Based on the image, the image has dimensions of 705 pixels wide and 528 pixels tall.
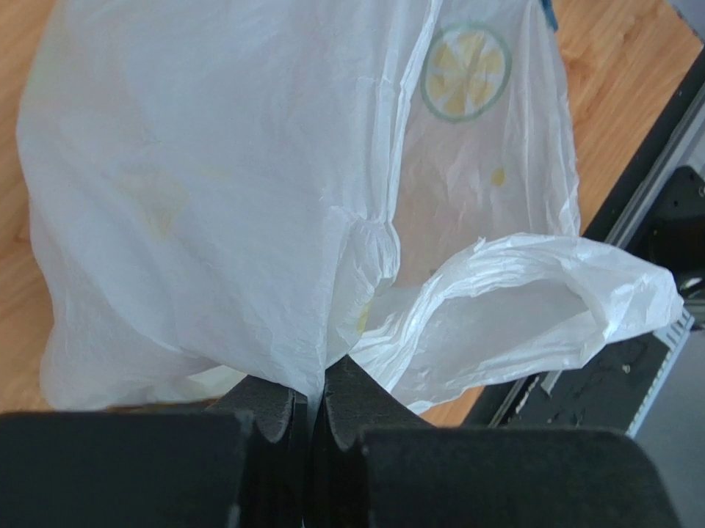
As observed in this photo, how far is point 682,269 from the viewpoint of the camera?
48.4 cm

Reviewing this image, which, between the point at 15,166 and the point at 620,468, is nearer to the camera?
the point at 620,468

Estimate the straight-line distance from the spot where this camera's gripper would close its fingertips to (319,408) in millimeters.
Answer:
71

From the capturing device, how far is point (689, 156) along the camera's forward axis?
557 millimetres

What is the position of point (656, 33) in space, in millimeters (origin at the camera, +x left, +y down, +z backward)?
(-336, -257, -558)

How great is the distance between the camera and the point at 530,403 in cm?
45.7

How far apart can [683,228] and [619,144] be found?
10.8 centimetres

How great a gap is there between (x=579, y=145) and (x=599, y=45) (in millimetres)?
117

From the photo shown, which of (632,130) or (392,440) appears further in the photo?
(632,130)

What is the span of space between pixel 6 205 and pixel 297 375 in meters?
0.333

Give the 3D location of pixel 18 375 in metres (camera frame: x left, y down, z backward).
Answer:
(0.235, 0.078, -0.314)

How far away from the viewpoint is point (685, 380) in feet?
1.724

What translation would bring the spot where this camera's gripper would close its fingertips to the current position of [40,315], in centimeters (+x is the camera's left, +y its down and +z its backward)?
(21.0, 1.7, -17.2)

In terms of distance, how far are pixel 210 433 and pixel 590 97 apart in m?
0.578

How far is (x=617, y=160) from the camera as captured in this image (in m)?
0.524

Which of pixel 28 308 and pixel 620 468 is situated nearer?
pixel 620 468

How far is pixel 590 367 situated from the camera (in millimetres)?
482

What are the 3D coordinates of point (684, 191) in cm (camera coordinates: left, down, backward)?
(-35.6, -7.8, -54.0)

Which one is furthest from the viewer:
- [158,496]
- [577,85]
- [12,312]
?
[577,85]

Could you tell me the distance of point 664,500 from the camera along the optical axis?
0.032 m

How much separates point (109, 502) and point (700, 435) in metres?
0.649

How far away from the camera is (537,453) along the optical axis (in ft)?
0.106

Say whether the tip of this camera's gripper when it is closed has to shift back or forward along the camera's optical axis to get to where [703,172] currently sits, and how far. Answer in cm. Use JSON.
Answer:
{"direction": "forward", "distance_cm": 41.4}

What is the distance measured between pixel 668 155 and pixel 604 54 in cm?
13.2

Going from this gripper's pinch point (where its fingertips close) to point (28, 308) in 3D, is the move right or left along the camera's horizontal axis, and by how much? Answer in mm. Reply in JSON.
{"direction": "left", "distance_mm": 217}

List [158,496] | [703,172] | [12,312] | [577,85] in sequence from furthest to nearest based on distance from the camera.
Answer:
[703,172]
[577,85]
[12,312]
[158,496]

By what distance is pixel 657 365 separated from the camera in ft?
1.676
